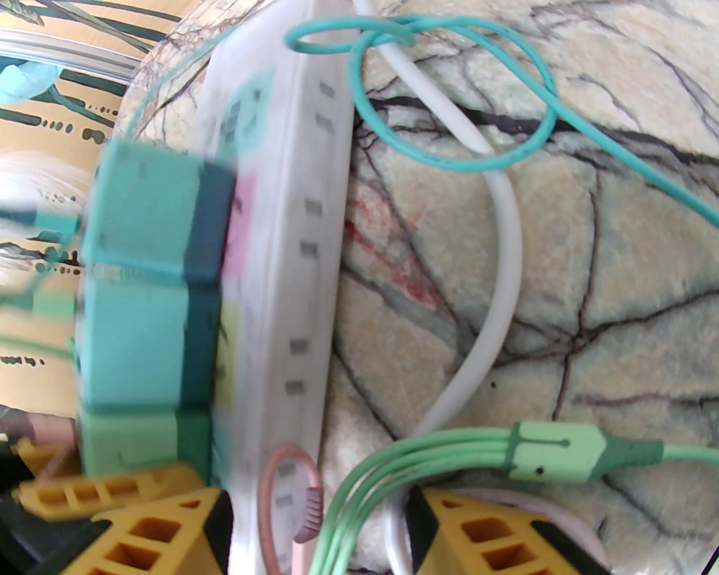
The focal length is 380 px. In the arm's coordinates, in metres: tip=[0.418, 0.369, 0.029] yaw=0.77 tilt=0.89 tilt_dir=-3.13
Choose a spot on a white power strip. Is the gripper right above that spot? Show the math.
White power strip: at (292, 269)
Where the gripper would land: (353, 469)
Error right in the picture ≈ -0.016 m
Error up in the picture ≈ 0.056 m
Picture right, in the arm's axes = (cos(yaw), sin(yaw)) = (cos(0.77), sin(0.77)) = (0.718, 0.696)
Picture up, in the arm's axes = (-sin(yaw), cos(yaw)) = (-0.696, 0.718)
Move = error right * picture right + error up * picture up = -0.016 * (0.718, 0.696) + 0.056 * (-0.696, 0.718) = (-0.050, 0.029) m
Target = tip + move = (0.418, 0.369) + (-0.050, 0.029) = (0.368, 0.398) m
Length of the move = sqrt((-0.050)^2 + 0.029^2) = 0.058 m
Lined up (within 0.02 m)? 0.058 >= 0.02, so no
